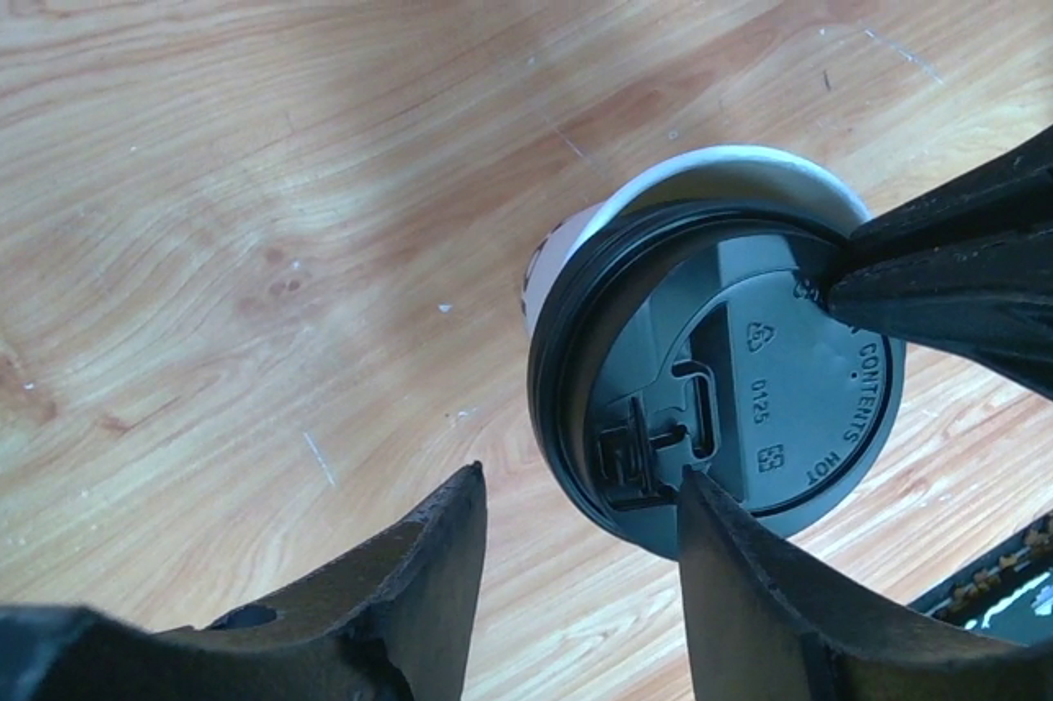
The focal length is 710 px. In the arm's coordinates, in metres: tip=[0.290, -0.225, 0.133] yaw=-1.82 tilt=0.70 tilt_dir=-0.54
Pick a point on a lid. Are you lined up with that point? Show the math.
Lid: at (699, 375)
Going straight down, the gripper lands at: (578, 477)
Error right in the image ≈ 0.025 m
Error up in the image ≈ 0.023 m
Image right, in the arm's axes = (cos(yaw), sin(yaw)) = (cos(-1.82), sin(-1.82)) = (-0.247, -0.969)
Image up, in the arm's axes = (-sin(yaw), cos(yaw)) = (0.969, -0.247)
Move = error right · image right + error up · image up = 0.025 · (-0.247, -0.969) + 0.023 · (0.969, -0.247) = (0.016, -0.030) m
New position = tip + move = (0.290, -0.225) + (0.016, -0.030) = (0.306, -0.255) m
Distance to move = √(0.016² + (-0.030)²) = 0.034 m
Lined up (within 0.02 m)? 0.034 ≥ 0.02, so no
